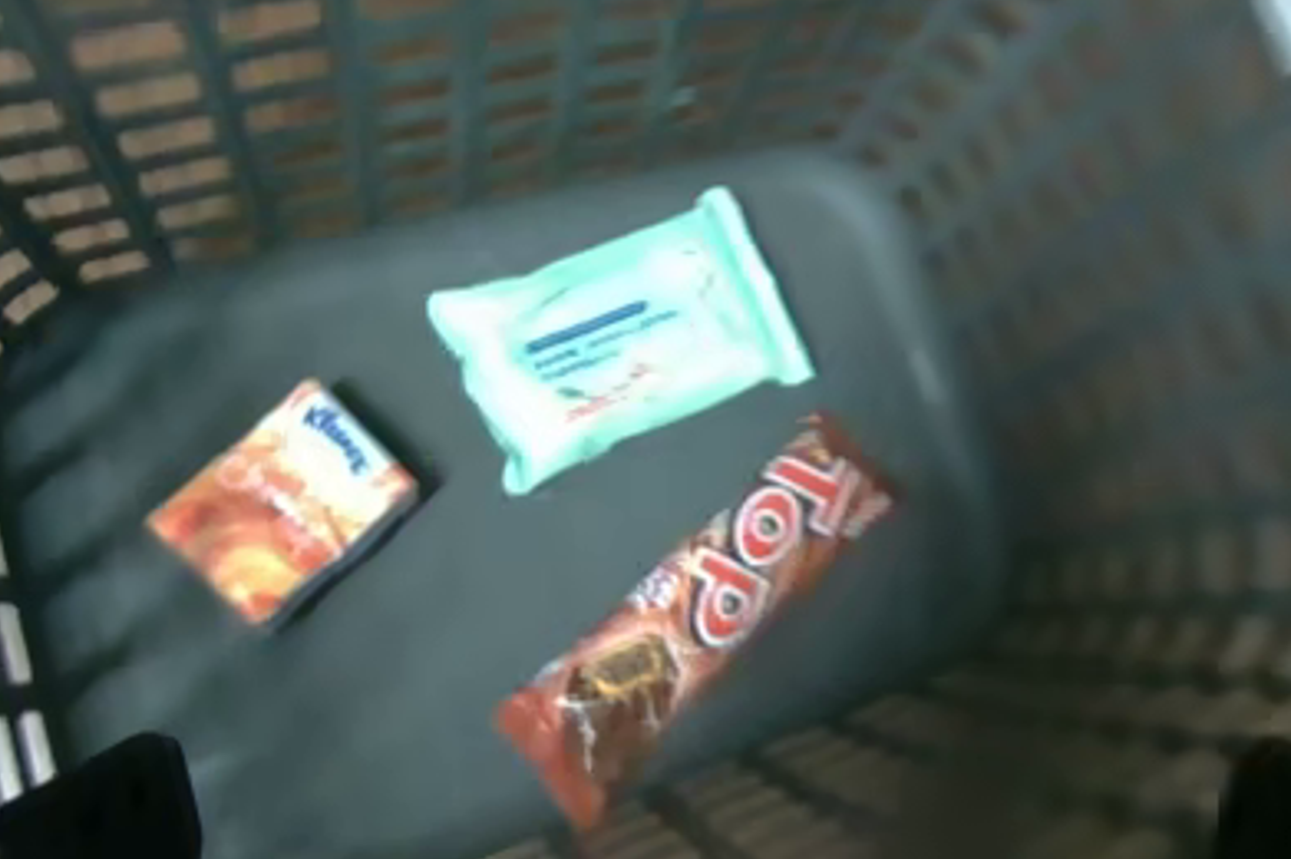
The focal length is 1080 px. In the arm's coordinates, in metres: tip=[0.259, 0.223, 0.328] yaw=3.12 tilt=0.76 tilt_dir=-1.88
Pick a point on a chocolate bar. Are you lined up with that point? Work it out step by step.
Chocolate bar: at (698, 616)
Where the gripper would land if lowered straight down: (465, 728)
Offset right in the picture ≈ 0.080 m
Offset up in the picture ≈ 0.041 m
Picture right, in the arm's axes = (cos(yaw), sin(yaw)) = (cos(3.12), sin(3.12)) = (-1.000, 0.022)
Picture up, in the arm's axes = (-sin(yaw), cos(yaw)) = (-0.022, -1.000)
Move = offset right × picture right + offset up × picture up = 0.080 × (-1.000, 0.022) + 0.041 × (-0.022, -1.000) = (-0.081, -0.039) m
Target = tip + move = (0.259, 0.223) + (-0.081, -0.039) = (0.178, 0.184) m
Length of the move = √((-0.081)² + (-0.039)²) = 0.090 m
Lined up (within 0.02 m)? 0.090 ≥ 0.02, so no
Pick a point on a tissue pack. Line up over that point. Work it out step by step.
Tissue pack: at (285, 497)
Where the gripper would land if lowered straight down: (465, 728)
Offset right in the picture ≈ -0.067 m
Offset up in the picture ≈ 0.075 m
Picture right, in the arm's axes = (cos(yaw), sin(yaw)) = (cos(3.12), sin(3.12)) = (-1.000, 0.022)
Picture up, in the arm's axes = (-sin(yaw), cos(yaw)) = (-0.022, -1.000)
Move = offset right × picture right + offset up × picture up = -0.067 × (-1.000, 0.022) + 0.075 × (-0.022, -1.000) = (0.065, -0.076) m
Target = tip + move = (0.259, 0.223) + (0.065, -0.076) = (0.324, 0.147) m
Length of the move = √(0.065² + (-0.076)²) = 0.100 m
Lined up already (within 0.02 m)? 0.100 ≥ 0.02, so no
